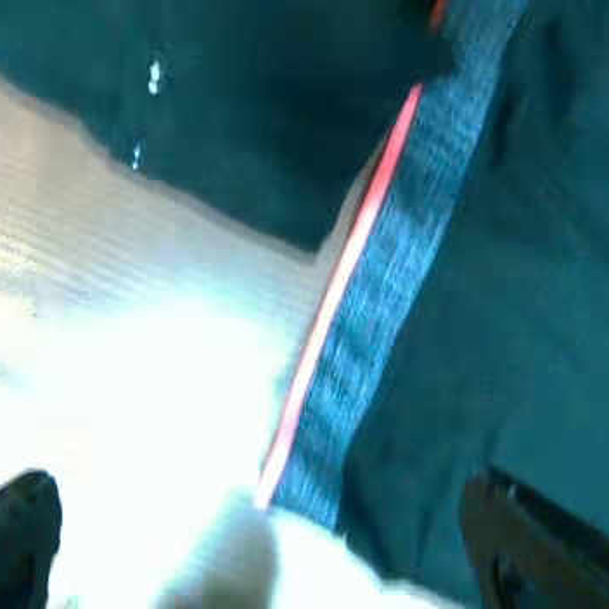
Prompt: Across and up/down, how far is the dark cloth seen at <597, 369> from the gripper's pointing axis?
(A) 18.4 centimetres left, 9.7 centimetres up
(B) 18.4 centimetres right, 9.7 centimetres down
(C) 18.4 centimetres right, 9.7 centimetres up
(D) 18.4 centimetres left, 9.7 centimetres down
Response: (B) 18.4 centimetres right, 9.7 centimetres down

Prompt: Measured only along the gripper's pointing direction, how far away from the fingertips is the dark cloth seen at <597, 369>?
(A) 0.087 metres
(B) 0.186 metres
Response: (B) 0.186 metres

